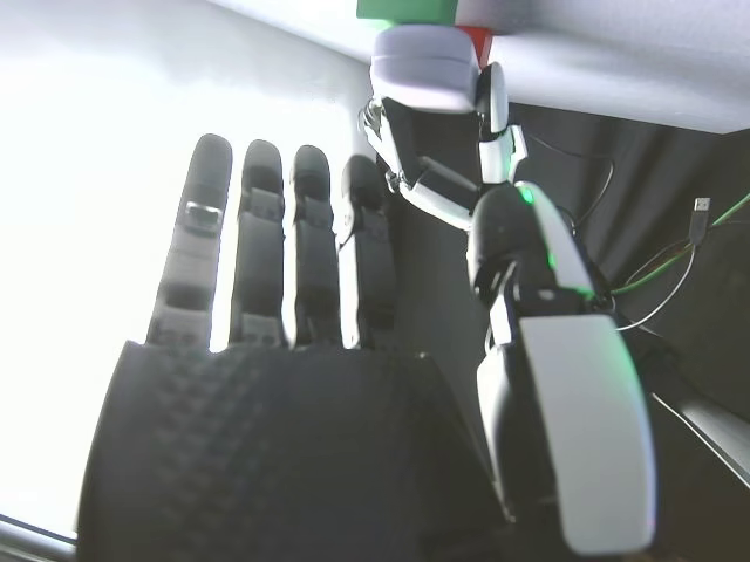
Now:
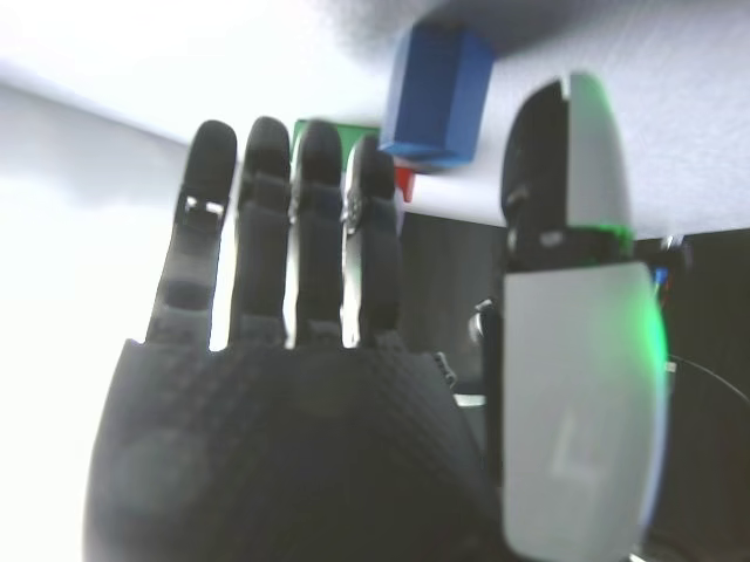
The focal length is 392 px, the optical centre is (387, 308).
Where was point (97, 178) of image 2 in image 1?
[181, 55]
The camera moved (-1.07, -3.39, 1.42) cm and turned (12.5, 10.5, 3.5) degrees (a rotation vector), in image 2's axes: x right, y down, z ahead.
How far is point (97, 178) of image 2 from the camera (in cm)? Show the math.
Same point in image 1: (181, 55)
Lens distortion: too large to triangulate
Depth ≈ 43.0 cm
